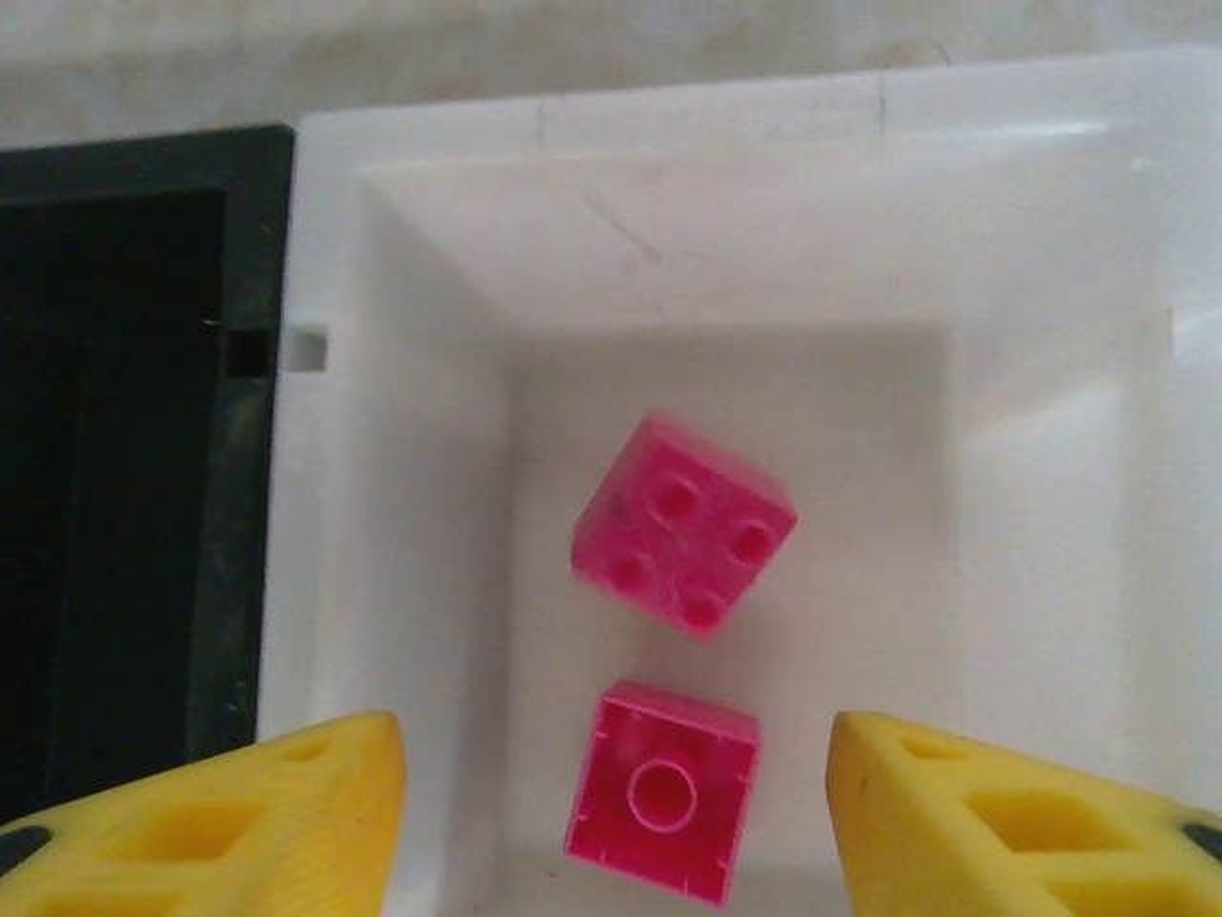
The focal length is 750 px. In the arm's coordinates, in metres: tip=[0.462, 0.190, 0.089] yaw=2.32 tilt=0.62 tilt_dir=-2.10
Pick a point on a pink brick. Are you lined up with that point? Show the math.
Pink brick: pixel (663, 791)
Where the gripper would land if lowered straight down: (682, 671)
Gap right in the picture ~ -0.001 m
Gap up in the picture ~ -0.019 m
Picture right, in the arm's axes = (cos(yaw), sin(yaw)) = (cos(2.32), sin(2.32)) = (-0.681, 0.732)
Picture up, in the arm's axes = (-sin(yaw), cos(yaw)) = (-0.732, -0.681)
Move = gap right * picture right + gap up * picture up = -0.001 * (-0.681, 0.732) + (-0.019) * (-0.732, -0.681) = (0.015, 0.012) m
Target = tip + move = (0.462, 0.190) + (0.015, 0.012) = (0.477, 0.202) m
Distance to move = sqrt(0.015**2 + 0.012**2) = 0.019 m
Lined up (within 0.02 m)? 0.019 < 0.02, so yes
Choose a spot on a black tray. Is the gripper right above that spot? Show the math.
Black tray: pixel (142, 247)
Where the gripper would land if lowered straight down: (682, 671)
Gap right in the picture ~ -0.083 m
Gap up in the picture ~ 0.078 m
Picture right, in the arm's axes = (cos(yaw), sin(yaw)) = (cos(2.32), sin(2.32)) = (-0.681, 0.732)
Picture up, in the arm's axes = (-sin(yaw), cos(yaw)) = (-0.732, -0.681)
Move = gap right * picture right + gap up * picture up = -0.083 * (-0.681, 0.732) + 0.078 * (-0.732, -0.681) = (-0.001, -0.114) m
Target = tip + move = (0.462, 0.190) + (-0.001, -0.114) = (0.461, 0.076) m
Distance to move = sqrt((-0.001)**2 + (-0.114)**2) = 0.114 m
Lined up (within 0.02 m)? 0.114 >= 0.02, so no
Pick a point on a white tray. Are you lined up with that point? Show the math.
White tray: pixel (927, 287)
Where the gripper would land if lowered straight down: (682, 671)
Gap right in the picture ~ 0.051 m
Gap up in the picture ~ 0.074 m
Picture right, in the arm's axes = (cos(yaw), sin(yaw)) = (cos(2.32), sin(2.32)) = (-0.681, 0.732)
Picture up, in the arm's axes = (-sin(yaw), cos(yaw)) = (-0.732, -0.681)
Move = gap right * picture right + gap up * picture up = 0.051 * (-0.681, 0.732) + 0.074 * (-0.732, -0.681) = (-0.089, -0.013) m
Target = tip + move = (0.462, 0.190) + (-0.089, -0.013) = (0.373, 0.177) m
Distance to move = sqrt((-0.089)**2 + (-0.013)**2) = 0.090 m
Lined up (within 0.02 m)? 0.090 >= 0.02, so no
